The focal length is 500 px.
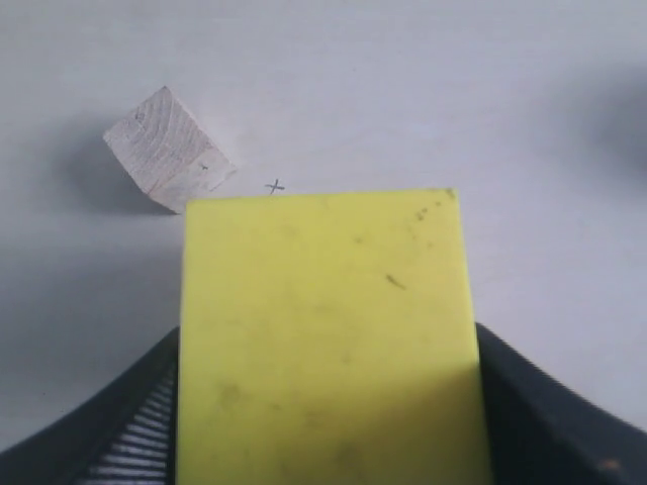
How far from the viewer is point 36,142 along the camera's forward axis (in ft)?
0.930

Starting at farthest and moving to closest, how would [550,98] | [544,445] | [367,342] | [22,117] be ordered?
1. [22,117]
2. [550,98]
3. [367,342]
4. [544,445]

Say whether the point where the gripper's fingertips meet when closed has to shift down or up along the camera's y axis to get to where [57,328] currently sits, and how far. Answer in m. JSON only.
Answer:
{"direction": "down", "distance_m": 0.022}

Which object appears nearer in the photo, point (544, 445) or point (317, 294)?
point (544, 445)

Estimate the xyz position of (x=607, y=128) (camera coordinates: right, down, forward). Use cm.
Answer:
(14.1, -4.6, 24.9)

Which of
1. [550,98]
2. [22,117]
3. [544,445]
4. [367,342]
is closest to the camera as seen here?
[544,445]

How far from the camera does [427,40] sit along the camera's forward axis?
0.887 feet

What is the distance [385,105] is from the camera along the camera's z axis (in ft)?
0.871

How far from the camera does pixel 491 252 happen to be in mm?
244

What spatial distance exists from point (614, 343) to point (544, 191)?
0.076 metres

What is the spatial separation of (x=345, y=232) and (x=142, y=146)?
16.1 centimetres

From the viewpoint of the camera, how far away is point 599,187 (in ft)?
0.800

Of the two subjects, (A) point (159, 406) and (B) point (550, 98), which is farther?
(B) point (550, 98)

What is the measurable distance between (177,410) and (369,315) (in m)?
0.041

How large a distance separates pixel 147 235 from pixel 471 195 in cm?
16.9

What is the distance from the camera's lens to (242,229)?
0.102 m

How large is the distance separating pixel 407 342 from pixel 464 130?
186 millimetres

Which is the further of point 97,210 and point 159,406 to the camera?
point 97,210

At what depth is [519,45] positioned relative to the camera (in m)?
0.264

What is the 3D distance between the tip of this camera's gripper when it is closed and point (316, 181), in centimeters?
15.1

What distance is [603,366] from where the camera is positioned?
0.228 metres

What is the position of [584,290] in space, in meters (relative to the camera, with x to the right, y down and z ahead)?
(0.123, 0.032, 0.235)

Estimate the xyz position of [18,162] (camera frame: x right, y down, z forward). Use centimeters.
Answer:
(-17.0, -3.3, 28.3)

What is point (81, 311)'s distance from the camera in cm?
26.1

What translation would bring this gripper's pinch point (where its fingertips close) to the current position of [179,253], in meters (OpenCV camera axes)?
(-0.076, -0.017, 0.140)

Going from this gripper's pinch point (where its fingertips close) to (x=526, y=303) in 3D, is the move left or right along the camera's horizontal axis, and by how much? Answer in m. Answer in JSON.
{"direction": "right", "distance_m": 0.095}

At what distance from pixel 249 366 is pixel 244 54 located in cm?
22.5
